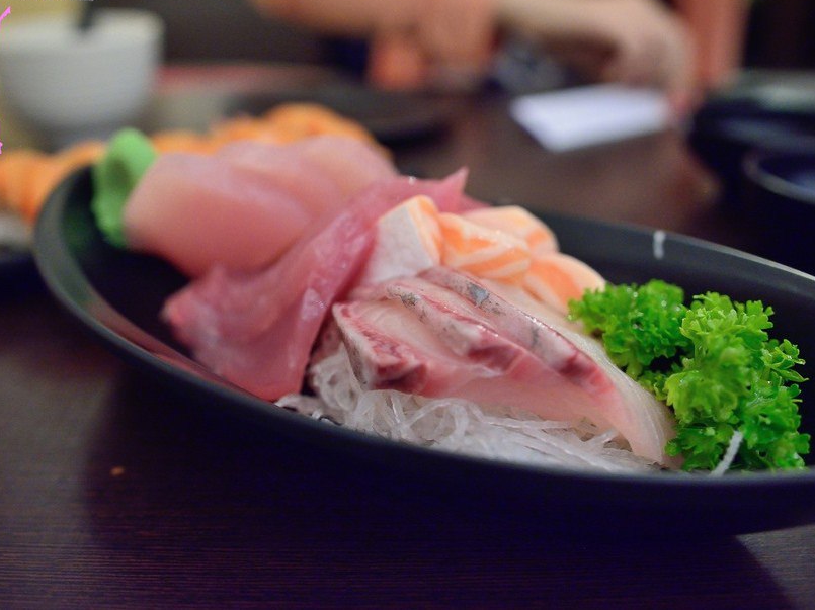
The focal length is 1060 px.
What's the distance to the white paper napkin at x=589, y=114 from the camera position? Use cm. approx. 70.2 cm
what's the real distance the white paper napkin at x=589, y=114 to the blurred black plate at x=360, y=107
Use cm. approx. 15.3 cm
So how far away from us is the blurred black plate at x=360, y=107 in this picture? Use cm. approx. 67.8 cm
